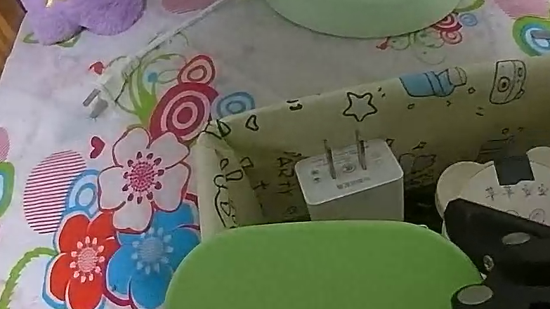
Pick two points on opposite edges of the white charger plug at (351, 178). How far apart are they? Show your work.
Actual size ~ 4.1 cm
Opposite edges: (298, 178), (402, 178)
Apparent size = 402 - 298 = 104 px
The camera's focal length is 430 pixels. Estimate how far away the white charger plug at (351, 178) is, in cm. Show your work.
Distance = focal length * actual size / apparent size = 430 * 4.1 / 104 = 17.0 cm
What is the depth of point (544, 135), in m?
0.207
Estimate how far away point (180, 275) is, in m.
0.111
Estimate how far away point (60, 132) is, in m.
0.284
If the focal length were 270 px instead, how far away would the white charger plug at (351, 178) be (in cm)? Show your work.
Distance = focal length * actual size / apparent size = 270 * 4.1 / 104 = 10.6 cm
